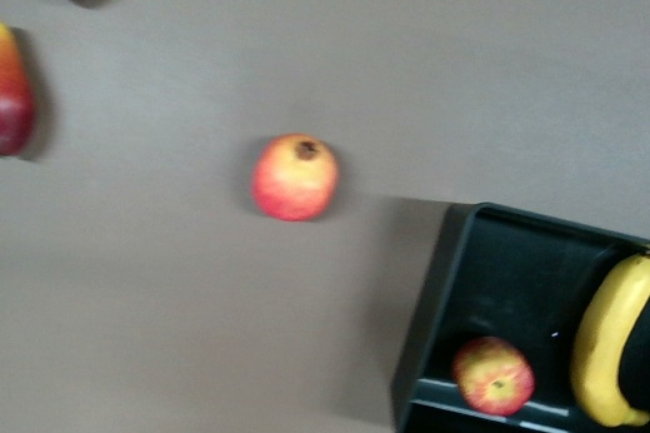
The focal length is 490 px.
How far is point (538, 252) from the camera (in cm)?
49.0
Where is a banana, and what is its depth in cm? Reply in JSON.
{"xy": [611, 342], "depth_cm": 46.8}
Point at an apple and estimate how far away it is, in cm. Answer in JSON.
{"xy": [493, 377], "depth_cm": 45.9}
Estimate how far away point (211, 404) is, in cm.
56.4
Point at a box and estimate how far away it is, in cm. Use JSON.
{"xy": [430, 310], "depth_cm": 44.0}
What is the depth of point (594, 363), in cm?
47.6
